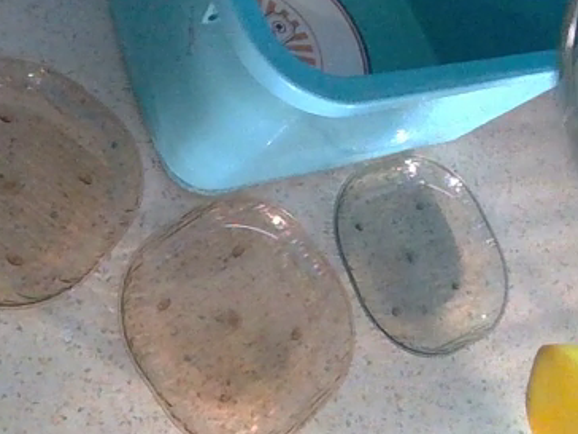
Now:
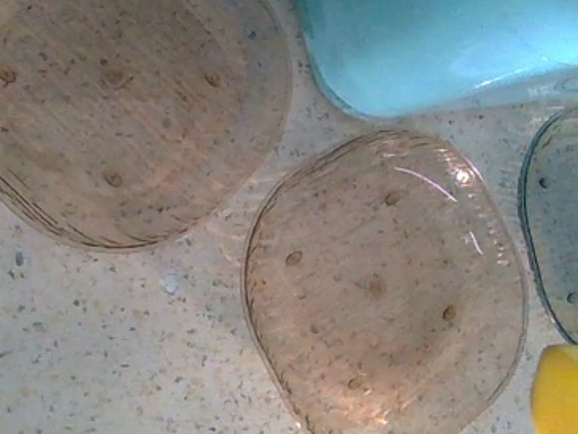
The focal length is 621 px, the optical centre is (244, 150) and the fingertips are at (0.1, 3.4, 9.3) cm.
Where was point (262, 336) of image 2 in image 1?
[144, 367]
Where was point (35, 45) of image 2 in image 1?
out of view
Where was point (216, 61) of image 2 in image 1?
[87, 166]
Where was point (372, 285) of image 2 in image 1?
[230, 319]
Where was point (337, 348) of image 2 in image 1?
[207, 371]
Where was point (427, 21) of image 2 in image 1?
[217, 118]
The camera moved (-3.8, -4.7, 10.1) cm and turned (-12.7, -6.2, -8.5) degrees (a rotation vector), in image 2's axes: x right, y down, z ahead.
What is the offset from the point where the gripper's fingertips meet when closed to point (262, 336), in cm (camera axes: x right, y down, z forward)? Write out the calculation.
In image 1: (144, 367)
Lens distortion: small
With the camera's turn undone = (144, 367) rotated by (12.7, 6.2, 8.5) degrees = (196, 209)
Disparity in y = 209 − 336 = -127 px
Pixels from centre = 209 − 150 = 59 px
Depth = (focal length × move down − pixels from centre × move ahead) / disparity = (621 × (-4.7) − 59 × 10.1) / (-127) = (-2918.7 − 595.9) / (-127) = -3514.6 / (-127) = 27.7 cm
Right of the camera = (x − centre x) × depth / focal length = (262 − 244) × 27.7 / 621 = 0.8 cm
Down from the camera = (y − centre y) × depth / focal length = (336 − 150) × 27.7 / 621 = 8.3 cm
Offset = (right, down, depth) − fingertips = (0.8, 8.3, 27.7) − (0.1, 3.4, 9.3) = (0.7, 4.9, 18.4) cm
Would the fingertips close on that exact spot? no
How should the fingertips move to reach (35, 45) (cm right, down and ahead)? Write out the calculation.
In image 1: out of view, so can't triangulate
Estimated depth ≈ 26.6 cm
Right of the camera = (x − centre x) × depth / focal length = (35 − 244) × 26.6 / 621 = -9.0 cm
Down from the camera = (y − centre y) × depth / focal length = (45 − 150) × 26.6 / 621 = -4.5 cm
Offset = (right, down, depth) − fingertips = (-9.0, -4.5, 26.6) − (0.1, 3.4, 9.3) = (-9.1, -7.9, 17.3) cm
Would the fingertips close on that exact spot? no
